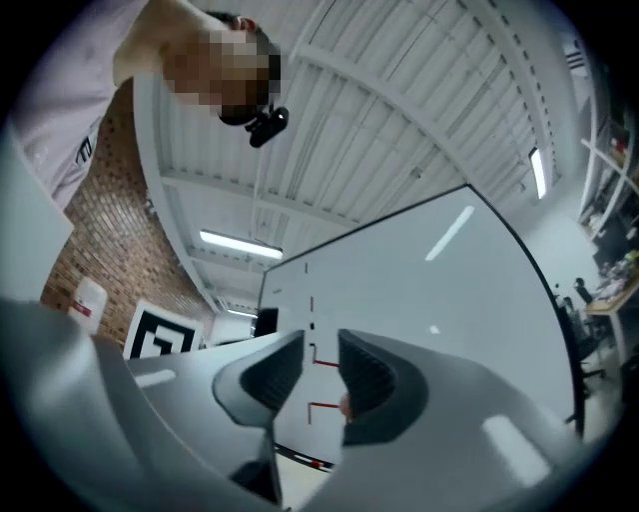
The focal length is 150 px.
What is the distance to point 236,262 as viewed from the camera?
114.43 inches

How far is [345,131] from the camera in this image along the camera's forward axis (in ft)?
4.155

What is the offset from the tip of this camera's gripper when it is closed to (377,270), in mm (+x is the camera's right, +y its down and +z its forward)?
(213, 0, 421)

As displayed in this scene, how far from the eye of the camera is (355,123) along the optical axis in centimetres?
119.1

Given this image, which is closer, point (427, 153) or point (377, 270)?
point (377, 270)

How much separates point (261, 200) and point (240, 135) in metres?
0.764

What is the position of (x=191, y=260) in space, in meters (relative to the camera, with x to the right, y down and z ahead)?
(-2.764, 0.098, 2.615)

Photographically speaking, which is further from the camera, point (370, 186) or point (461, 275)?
point (370, 186)

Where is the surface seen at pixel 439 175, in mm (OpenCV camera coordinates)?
(1583, -1075, 1567)

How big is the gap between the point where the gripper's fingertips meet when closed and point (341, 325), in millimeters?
440

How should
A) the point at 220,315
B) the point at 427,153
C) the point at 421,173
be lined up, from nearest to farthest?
the point at 427,153 < the point at 421,173 < the point at 220,315

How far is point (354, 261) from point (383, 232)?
0.172m

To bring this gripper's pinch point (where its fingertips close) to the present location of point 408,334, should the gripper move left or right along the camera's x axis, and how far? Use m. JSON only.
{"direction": "right", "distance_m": 0.255}

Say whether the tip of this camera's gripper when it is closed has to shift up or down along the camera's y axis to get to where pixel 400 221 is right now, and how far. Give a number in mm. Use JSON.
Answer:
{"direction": "up", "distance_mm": 196}

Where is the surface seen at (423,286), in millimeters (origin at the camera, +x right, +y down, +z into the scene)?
(315, 94, 407)

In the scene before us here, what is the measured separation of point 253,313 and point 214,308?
3.733 ft

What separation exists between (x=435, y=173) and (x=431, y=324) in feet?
6.988

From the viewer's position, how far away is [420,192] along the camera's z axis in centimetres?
179.8

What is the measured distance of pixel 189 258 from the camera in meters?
2.486

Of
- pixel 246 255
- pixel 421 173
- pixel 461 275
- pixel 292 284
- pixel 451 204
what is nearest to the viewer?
pixel 461 275

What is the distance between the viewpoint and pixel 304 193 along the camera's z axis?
1838 mm

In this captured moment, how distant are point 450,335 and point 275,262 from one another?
120.27 inches

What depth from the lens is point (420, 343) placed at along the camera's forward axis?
0.333 meters

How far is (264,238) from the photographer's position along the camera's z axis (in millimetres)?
2451

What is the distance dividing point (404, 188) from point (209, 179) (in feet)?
8.293

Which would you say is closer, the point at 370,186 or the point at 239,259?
the point at 370,186

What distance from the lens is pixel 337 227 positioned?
206.3 cm
